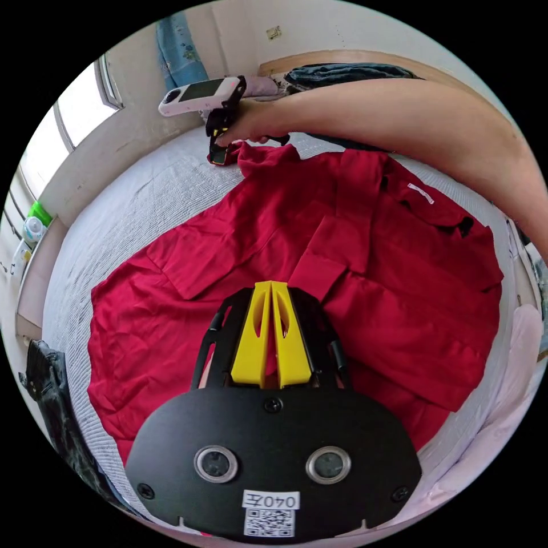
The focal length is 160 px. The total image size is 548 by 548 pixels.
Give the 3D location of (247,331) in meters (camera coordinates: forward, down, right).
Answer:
(0.081, 0.028, -0.016)

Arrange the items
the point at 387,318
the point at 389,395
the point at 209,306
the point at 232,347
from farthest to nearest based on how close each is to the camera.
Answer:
1. the point at 209,306
2. the point at 387,318
3. the point at 389,395
4. the point at 232,347

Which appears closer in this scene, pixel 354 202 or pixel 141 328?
pixel 141 328

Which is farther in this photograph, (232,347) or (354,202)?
(354,202)

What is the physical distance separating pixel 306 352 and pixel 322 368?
0.036ft

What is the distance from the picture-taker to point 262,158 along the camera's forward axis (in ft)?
0.985

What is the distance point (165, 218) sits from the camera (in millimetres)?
277

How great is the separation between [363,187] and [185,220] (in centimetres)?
31.9

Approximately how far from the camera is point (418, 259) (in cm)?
15.3

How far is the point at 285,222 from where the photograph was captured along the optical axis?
20.4 cm

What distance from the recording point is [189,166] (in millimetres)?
404

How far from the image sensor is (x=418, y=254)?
0.160m

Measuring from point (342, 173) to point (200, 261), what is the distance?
0.899 ft

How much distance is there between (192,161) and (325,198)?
514 mm

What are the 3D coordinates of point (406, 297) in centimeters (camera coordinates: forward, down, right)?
(13.0, 1.9, 12.9)

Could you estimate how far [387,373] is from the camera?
0.102m

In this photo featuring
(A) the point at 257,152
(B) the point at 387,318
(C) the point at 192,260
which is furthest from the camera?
(A) the point at 257,152

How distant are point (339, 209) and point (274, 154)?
0.191m

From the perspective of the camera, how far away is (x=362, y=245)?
6.59 inches

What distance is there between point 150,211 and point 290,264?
1.281 ft

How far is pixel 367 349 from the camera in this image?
0.116 meters

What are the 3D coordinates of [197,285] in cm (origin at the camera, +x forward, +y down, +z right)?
(17.1, 0.8, -9.2)
